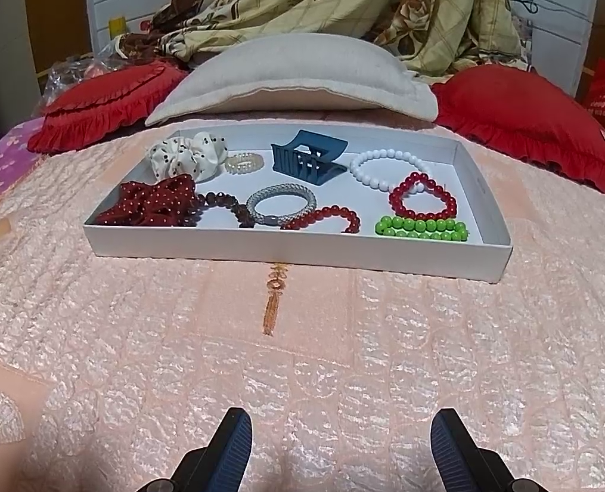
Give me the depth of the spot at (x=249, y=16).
90.4cm.

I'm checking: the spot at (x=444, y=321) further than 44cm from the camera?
No.

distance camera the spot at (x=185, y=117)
53.8cm.

